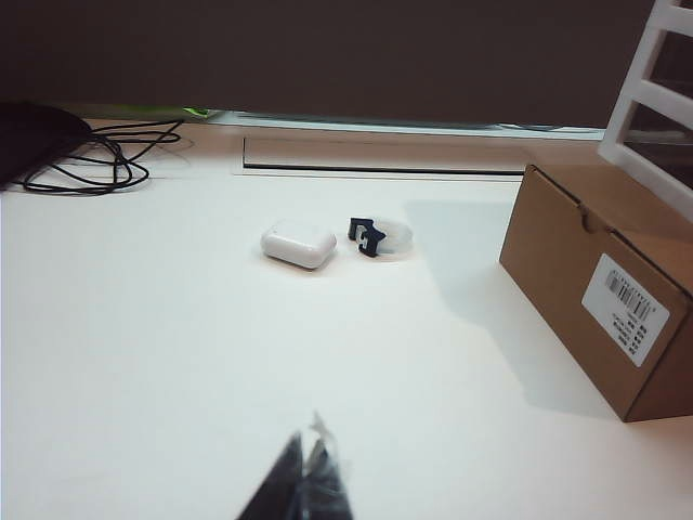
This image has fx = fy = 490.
<question>What's the depth to the surface at x=448, y=154?</question>
<answer>25.1 inches</answer>
<question>What's the depth to the surface at x=454, y=339?</question>
<answer>13.3 inches</answer>
<question>What's the depth to the surface at x=449, y=283?</question>
<answer>15.5 inches</answer>
<question>What's the depth to the surface at x=481, y=414?</question>
<answer>11.3 inches</answer>
<question>What's the depth to the surface at x=246, y=156?</question>
<answer>22.3 inches</answer>
<question>What's the depth to the surface at x=218, y=488?</question>
<answer>9.2 inches</answer>
